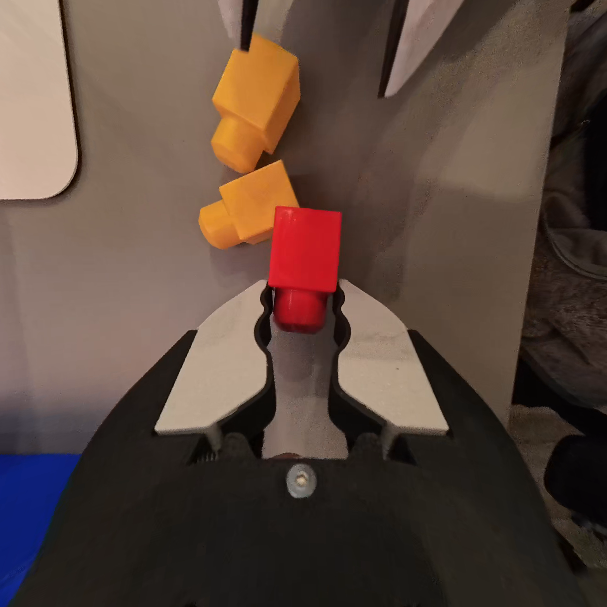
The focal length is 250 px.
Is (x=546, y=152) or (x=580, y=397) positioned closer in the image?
(x=546, y=152)

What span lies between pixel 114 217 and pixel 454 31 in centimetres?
24.2

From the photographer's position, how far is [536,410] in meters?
1.026

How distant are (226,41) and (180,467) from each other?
0.220 metres

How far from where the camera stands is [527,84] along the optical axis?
6.09 inches

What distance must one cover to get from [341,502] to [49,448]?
0.269m

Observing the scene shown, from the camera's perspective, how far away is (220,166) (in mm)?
166

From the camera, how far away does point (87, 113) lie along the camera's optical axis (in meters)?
0.163

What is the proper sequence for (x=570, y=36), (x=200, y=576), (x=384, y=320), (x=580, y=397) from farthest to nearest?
1. (x=580, y=397)
2. (x=570, y=36)
3. (x=384, y=320)
4. (x=200, y=576)

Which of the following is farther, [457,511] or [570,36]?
[570,36]

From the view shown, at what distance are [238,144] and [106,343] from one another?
16.5 centimetres

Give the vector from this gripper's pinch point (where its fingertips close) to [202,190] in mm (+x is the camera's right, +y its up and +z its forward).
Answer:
(-67, 64, 26)

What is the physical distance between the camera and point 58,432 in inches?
7.78

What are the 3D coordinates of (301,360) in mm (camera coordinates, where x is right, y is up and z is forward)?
(-1, -42, 184)

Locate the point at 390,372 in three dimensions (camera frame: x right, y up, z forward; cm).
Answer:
(2.6, -2.1, 7.6)

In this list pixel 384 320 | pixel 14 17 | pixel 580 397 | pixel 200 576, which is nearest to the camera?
pixel 200 576

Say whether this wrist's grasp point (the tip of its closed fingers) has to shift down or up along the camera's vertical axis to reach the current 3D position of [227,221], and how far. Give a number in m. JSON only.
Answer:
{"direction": "up", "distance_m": 0.036}

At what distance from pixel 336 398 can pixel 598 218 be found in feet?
0.812

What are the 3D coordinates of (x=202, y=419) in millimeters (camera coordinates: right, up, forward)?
(-25, -29, 63)

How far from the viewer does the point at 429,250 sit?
6.72 inches

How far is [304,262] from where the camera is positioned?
11.5 centimetres

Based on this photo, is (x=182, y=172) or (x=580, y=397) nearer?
(x=182, y=172)

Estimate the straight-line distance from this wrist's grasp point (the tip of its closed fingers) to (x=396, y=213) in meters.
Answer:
0.082

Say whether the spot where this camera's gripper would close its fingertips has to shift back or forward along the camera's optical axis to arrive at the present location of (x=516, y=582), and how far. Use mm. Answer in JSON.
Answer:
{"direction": "back", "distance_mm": 105}

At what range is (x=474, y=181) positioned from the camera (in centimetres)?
16.3

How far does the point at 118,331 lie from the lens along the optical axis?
184 millimetres

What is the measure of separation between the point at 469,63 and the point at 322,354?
0.203 meters
